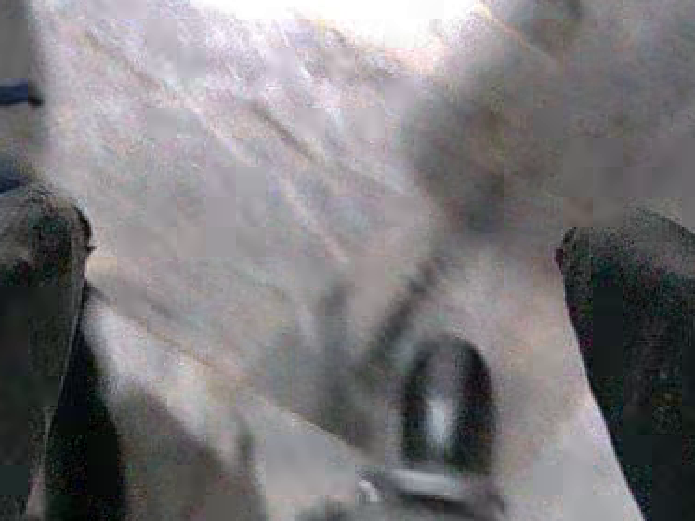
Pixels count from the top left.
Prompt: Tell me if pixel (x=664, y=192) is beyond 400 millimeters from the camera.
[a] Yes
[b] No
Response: a

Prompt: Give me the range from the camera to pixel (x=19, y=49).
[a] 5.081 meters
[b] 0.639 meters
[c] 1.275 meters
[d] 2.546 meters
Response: b

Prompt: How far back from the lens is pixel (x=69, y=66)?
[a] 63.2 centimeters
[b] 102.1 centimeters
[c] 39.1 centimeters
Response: a

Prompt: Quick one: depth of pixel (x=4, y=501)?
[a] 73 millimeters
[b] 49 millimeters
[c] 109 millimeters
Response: a

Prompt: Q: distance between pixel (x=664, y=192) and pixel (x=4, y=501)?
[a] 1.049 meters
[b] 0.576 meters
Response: b

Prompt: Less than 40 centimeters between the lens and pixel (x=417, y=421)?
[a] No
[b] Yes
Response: a

